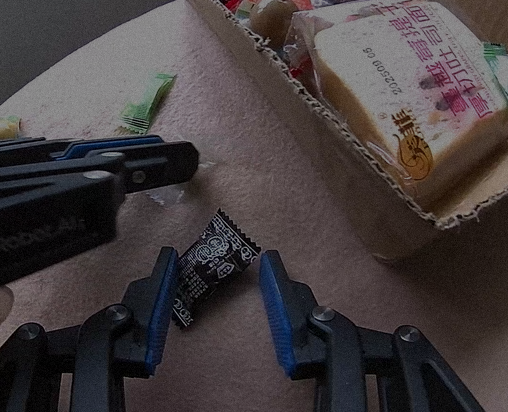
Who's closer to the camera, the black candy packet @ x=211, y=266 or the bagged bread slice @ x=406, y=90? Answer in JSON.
{"result": "bagged bread slice"}
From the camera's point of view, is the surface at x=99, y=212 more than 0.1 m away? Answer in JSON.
{"result": false}
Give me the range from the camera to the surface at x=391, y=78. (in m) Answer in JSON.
{"result_m": 0.099}
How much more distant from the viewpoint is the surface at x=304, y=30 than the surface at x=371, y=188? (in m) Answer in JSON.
{"result_m": 0.030}
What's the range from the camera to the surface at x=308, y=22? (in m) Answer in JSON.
{"result_m": 0.107}
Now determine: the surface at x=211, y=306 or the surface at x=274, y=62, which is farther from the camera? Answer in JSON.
{"result": "surface at x=211, y=306"}
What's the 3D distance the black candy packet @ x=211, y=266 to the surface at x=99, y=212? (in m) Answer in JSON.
{"result_m": 0.065}
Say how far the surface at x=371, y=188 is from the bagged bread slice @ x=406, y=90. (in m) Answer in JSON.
{"result_m": 0.051}
